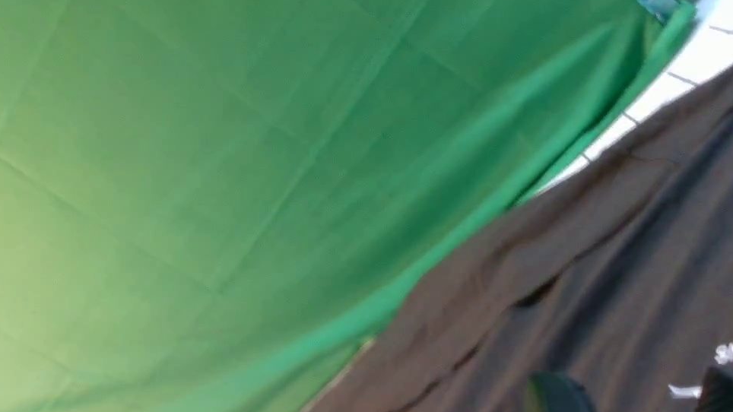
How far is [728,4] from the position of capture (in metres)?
0.60

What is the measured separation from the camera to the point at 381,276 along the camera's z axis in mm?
705

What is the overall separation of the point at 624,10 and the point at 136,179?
48.2cm

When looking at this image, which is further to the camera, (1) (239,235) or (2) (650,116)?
(1) (239,235)

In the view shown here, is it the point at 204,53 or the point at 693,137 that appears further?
the point at 204,53

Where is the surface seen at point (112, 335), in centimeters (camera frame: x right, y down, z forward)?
(-26.8, 13.7, 73.2)

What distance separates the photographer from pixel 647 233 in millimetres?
473

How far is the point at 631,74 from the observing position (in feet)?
2.09

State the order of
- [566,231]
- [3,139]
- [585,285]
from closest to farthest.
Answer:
[585,285], [566,231], [3,139]

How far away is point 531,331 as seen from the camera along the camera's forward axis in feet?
1.68

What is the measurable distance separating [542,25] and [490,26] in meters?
0.05

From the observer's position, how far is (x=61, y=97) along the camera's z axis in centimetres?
65.2

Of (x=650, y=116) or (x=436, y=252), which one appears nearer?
(x=650, y=116)

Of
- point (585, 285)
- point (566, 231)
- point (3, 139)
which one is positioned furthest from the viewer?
point (3, 139)

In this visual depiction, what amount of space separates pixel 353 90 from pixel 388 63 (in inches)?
1.58

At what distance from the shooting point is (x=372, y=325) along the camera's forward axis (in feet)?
2.32

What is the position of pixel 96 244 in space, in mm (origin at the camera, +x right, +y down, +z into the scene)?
(-270, 39, 700)

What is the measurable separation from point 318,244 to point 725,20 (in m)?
0.41

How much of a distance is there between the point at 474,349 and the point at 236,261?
0.27m

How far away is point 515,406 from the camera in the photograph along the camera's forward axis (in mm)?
463

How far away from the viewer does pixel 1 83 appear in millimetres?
650

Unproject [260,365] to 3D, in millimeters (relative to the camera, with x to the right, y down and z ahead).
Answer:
(-112, 169, 726)

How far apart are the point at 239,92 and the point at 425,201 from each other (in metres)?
0.20
